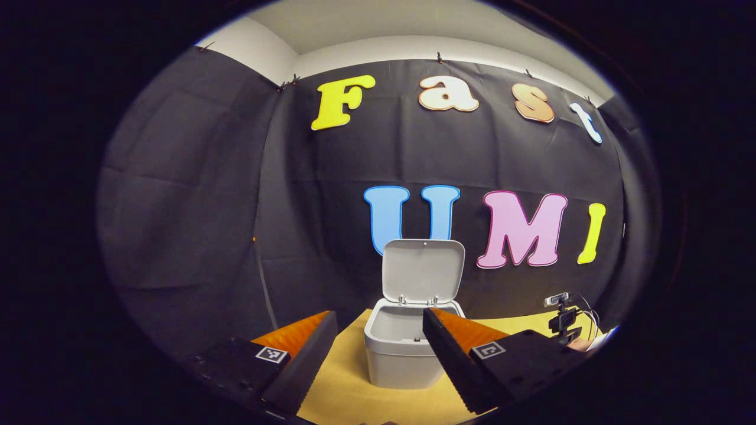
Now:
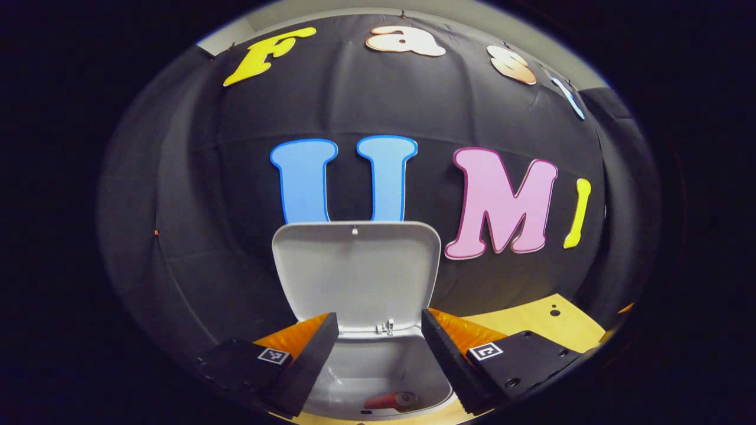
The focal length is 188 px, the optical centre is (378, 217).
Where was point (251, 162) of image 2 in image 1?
[346, 196]
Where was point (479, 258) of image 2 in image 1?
[502, 268]
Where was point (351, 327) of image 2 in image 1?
[412, 301]
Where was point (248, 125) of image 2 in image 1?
[343, 170]
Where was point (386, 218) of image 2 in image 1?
[438, 237]
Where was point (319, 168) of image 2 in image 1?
[397, 205]
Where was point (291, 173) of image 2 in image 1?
[378, 208]
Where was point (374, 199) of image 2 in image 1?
[432, 226]
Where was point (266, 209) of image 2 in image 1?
[357, 229]
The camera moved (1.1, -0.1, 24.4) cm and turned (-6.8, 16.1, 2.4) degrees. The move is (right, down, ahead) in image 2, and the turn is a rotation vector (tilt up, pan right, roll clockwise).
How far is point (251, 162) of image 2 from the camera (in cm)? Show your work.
In image 1: (346, 196)
Lens distortion: too large to triangulate
Depth ≈ 37.1 cm
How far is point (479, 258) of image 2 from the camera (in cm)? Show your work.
In image 1: (502, 268)
Lens distortion: too large to triangulate
Depth ≈ 46.3 cm
